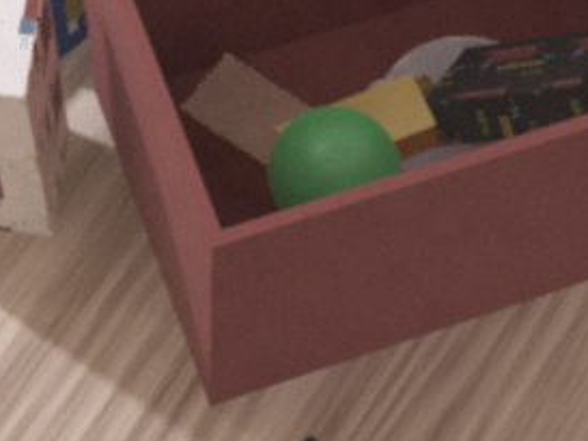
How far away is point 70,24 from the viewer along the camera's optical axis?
1.043 meters

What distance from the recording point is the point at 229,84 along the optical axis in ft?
3.288

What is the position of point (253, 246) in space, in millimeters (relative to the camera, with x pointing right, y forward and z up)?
(-18, 799, -11)

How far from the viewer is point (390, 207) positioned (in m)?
0.817

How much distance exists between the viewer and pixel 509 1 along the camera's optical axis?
3.583 ft

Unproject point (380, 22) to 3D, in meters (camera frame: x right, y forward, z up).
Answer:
(0.050, 1.082, 0.116)

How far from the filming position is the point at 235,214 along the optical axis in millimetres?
1028

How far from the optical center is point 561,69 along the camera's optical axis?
965mm

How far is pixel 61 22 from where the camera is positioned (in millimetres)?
1033

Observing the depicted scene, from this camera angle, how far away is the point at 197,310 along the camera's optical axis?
35.69 inches

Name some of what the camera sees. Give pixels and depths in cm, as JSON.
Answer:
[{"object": "box", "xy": [526, 84], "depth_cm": 96.1}, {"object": "ball", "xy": [328, 155], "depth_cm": 89.0}]
